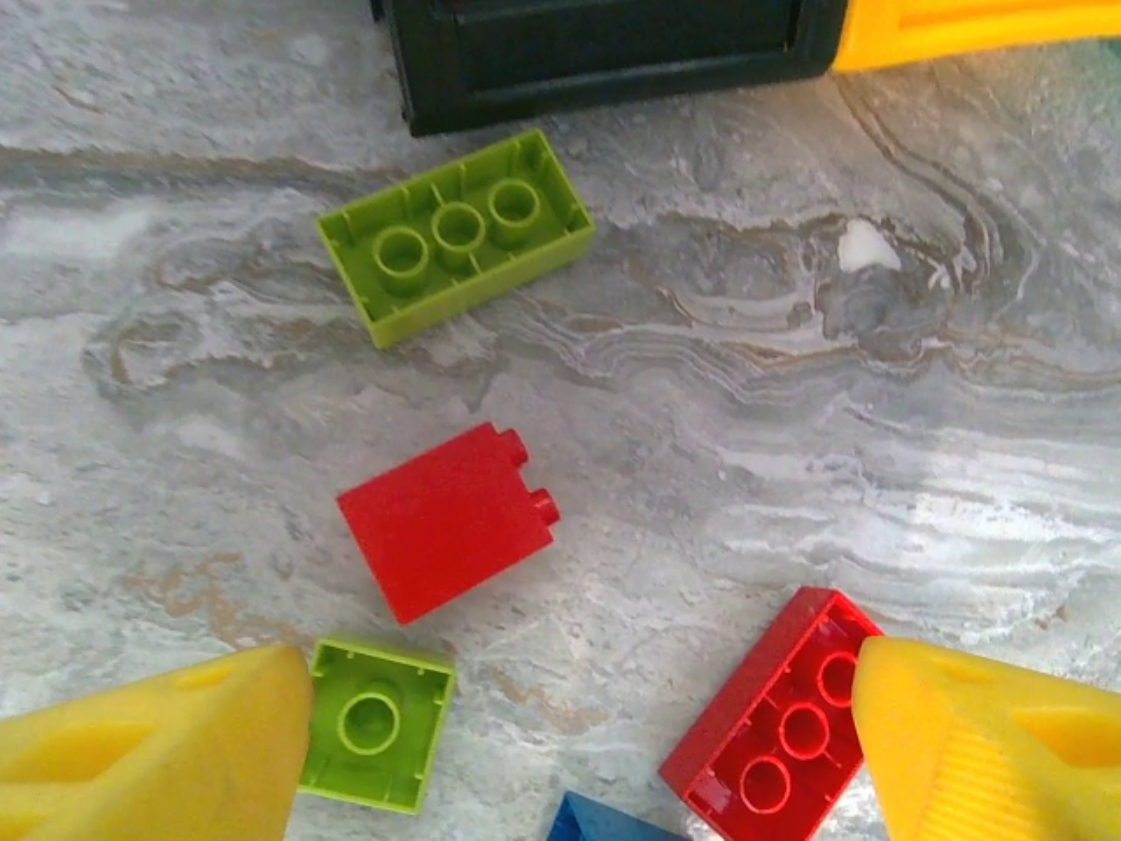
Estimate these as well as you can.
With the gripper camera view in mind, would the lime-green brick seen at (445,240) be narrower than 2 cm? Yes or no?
no
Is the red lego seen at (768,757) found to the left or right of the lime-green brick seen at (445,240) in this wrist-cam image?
right
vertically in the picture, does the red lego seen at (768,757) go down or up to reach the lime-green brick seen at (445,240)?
up
